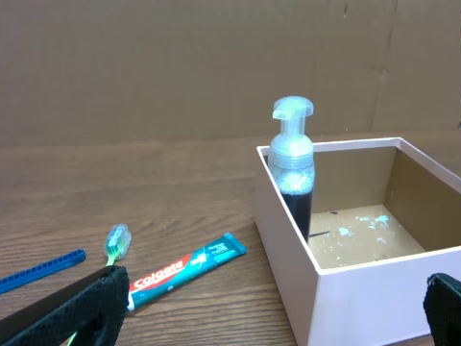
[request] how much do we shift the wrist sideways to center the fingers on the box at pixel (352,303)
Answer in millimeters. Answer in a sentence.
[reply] The arm's lateral step to align the jaws with the box at pixel (352,303) is 54 millimeters right.
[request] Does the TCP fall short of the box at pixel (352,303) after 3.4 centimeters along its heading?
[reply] yep
